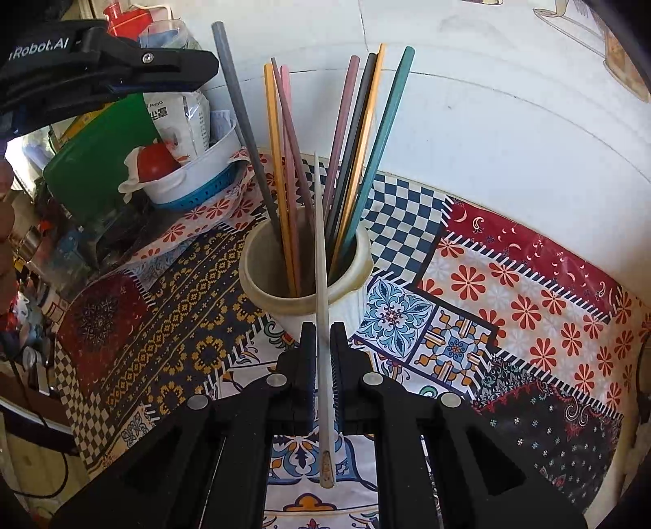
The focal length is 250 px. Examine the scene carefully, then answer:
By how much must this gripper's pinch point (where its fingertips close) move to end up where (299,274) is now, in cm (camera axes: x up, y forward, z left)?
(3.2, 5.9, 1.5)

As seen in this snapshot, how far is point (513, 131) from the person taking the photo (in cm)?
14.1

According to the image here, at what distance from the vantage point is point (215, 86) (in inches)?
12.21

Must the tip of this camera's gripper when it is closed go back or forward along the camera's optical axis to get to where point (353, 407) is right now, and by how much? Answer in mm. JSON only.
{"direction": "back", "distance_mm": 60}

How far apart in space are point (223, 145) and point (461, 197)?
1.045ft

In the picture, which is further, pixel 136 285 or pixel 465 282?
pixel 136 285

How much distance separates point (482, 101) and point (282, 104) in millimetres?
166

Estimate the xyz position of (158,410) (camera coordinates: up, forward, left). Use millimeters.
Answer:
(-155, 201, 175)

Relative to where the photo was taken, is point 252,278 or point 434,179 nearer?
point 252,278

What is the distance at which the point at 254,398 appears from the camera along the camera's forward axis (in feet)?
0.22

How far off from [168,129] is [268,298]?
288 millimetres

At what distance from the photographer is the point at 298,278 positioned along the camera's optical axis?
7.44 inches

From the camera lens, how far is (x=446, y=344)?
19.4cm

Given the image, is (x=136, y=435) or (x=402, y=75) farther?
(x=136, y=435)

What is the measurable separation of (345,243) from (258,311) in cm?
12.9

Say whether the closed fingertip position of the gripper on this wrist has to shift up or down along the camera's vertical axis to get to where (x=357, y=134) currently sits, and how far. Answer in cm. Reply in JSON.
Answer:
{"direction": "up", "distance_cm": 12.3}

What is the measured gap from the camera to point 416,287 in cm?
23.2

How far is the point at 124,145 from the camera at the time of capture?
321 millimetres

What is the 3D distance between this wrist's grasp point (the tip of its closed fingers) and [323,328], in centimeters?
1.5

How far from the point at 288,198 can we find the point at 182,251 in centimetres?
24.9

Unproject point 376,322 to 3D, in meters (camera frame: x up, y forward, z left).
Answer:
(-0.049, 0.221, -0.054)

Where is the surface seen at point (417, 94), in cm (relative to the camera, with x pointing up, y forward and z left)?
(16.1, 17.8, -9.2)

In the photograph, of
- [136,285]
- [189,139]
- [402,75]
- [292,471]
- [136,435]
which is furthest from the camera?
[136,285]

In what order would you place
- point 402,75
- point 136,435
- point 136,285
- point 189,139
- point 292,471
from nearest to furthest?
point 402,75 < point 292,471 < point 136,435 < point 189,139 < point 136,285

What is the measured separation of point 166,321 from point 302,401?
0.27 metres

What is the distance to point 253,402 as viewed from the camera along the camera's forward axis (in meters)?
0.07

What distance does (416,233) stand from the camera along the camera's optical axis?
10.43 inches
